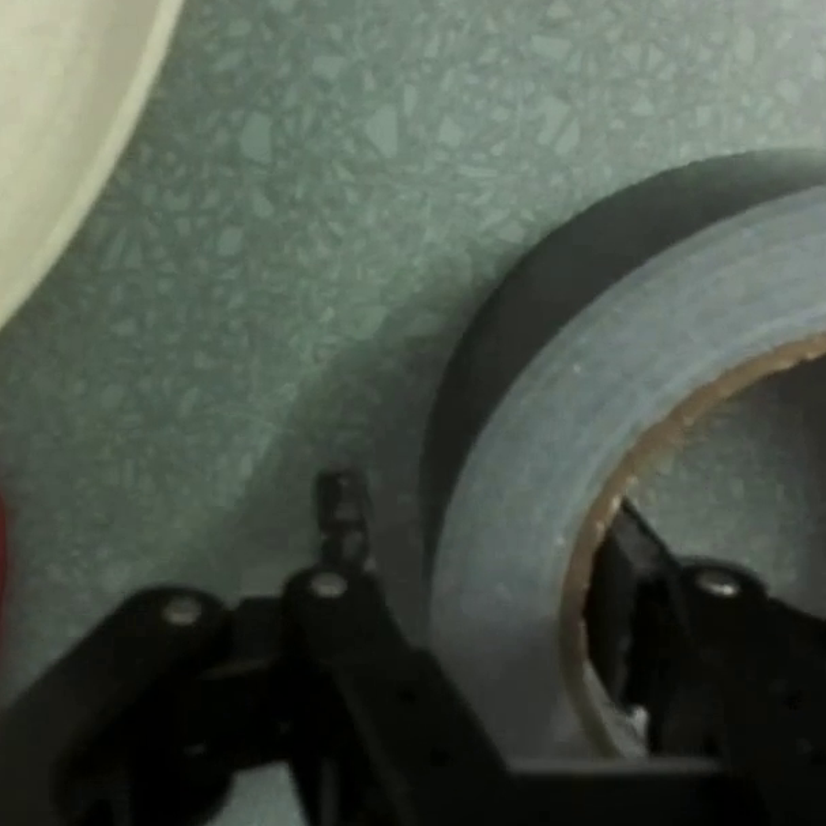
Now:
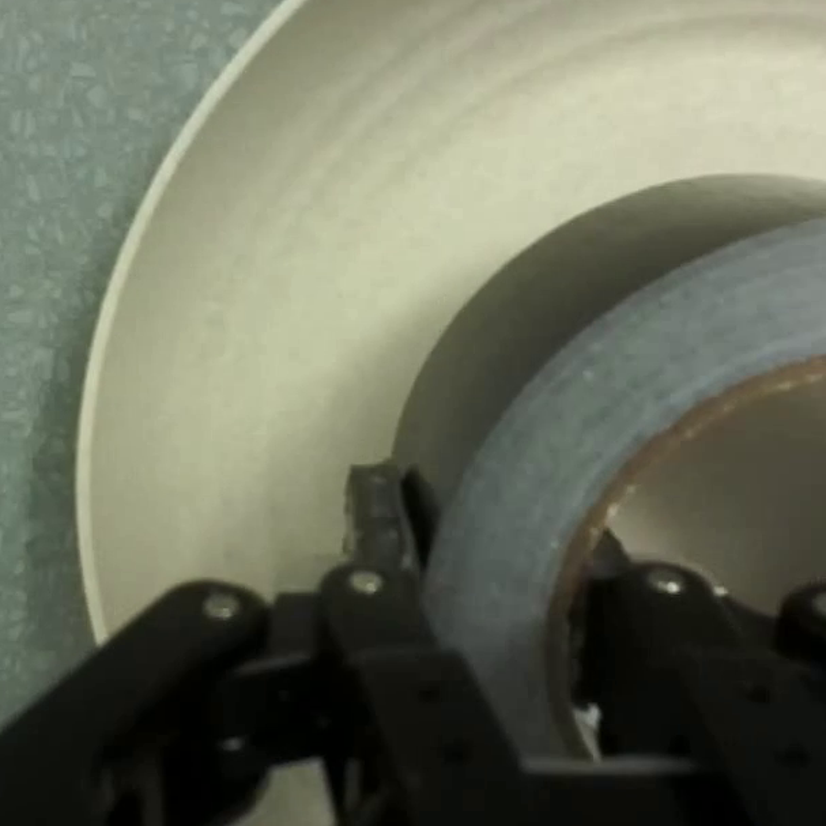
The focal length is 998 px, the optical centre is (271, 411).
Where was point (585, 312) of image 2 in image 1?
moved
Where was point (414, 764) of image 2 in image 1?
on the gripper
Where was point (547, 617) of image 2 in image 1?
moved
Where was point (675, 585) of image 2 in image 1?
on the gripper
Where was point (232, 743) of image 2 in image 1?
on the gripper
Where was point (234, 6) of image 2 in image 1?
out of view
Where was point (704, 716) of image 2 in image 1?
on the gripper
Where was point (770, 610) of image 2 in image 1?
moved
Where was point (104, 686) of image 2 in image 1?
on the gripper
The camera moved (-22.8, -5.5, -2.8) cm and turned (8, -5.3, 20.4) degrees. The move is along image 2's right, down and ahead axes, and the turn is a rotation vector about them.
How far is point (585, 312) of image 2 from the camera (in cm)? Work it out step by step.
Match in image 1: it moved, so can't triangulate
Estimated depth ~ 13.2 cm
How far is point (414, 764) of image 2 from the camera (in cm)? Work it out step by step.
Match in image 1: it moves with the camera, so can't triangulate
Estimated depth ~ 8.8 cm
